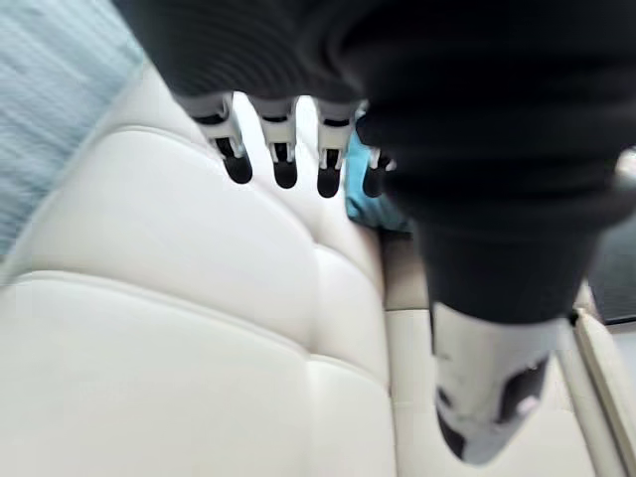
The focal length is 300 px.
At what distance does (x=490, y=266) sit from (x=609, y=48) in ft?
0.111

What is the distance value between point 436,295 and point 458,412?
0.098ft

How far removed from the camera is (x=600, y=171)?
46 mm

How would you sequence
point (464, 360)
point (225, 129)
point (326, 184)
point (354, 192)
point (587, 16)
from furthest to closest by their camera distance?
1. point (354, 192)
2. point (326, 184)
3. point (225, 129)
4. point (464, 360)
5. point (587, 16)

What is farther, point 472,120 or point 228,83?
point 228,83

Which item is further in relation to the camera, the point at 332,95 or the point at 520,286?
the point at 332,95

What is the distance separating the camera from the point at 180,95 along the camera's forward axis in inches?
3.44

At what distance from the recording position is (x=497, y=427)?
0.066 metres

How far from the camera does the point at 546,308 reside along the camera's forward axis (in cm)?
5.4

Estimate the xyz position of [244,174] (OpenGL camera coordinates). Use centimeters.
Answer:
(-5.0, 4.6, -18.7)

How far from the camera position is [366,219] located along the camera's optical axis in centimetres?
84.0

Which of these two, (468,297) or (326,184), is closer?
(468,297)

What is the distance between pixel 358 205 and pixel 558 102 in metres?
0.804

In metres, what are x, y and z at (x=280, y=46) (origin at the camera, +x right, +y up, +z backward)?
(-0.009, 0.041, -0.060)

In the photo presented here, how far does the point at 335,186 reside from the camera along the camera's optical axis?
0.212 metres

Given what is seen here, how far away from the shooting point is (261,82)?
73 millimetres

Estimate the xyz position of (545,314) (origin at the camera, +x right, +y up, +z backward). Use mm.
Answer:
(40, -12, -54)

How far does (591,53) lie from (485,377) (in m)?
0.056

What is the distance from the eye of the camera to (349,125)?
0.443 feet

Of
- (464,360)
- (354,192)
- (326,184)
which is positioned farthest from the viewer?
(354,192)

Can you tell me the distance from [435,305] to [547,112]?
3.7 cm

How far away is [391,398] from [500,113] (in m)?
0.716

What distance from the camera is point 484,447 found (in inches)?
2.80
